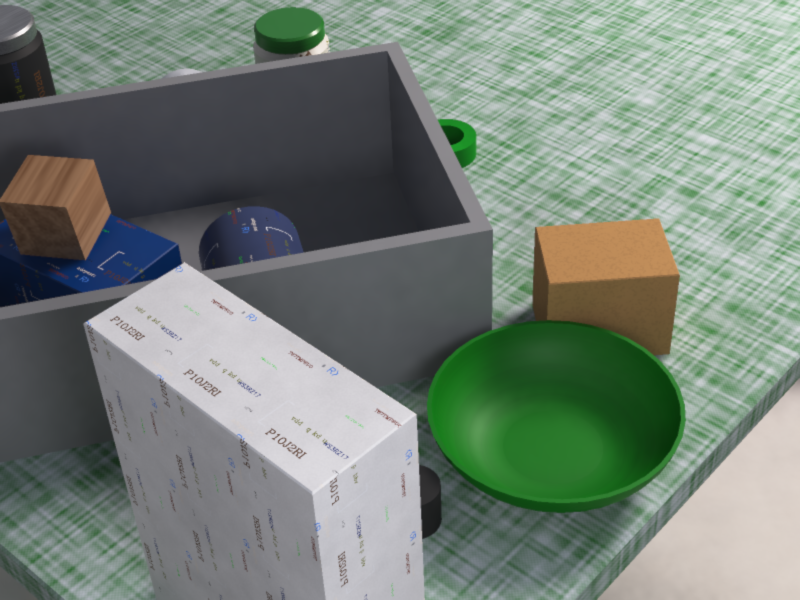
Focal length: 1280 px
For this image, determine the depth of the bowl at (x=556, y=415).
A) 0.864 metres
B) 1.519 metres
A
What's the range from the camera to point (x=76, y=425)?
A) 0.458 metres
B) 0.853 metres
B
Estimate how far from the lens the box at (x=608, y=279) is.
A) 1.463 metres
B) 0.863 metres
B
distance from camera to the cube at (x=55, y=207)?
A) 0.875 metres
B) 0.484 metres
A
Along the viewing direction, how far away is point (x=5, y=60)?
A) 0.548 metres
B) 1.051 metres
B
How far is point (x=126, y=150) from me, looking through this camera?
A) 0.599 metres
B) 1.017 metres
B
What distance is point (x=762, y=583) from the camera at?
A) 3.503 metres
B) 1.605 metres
B
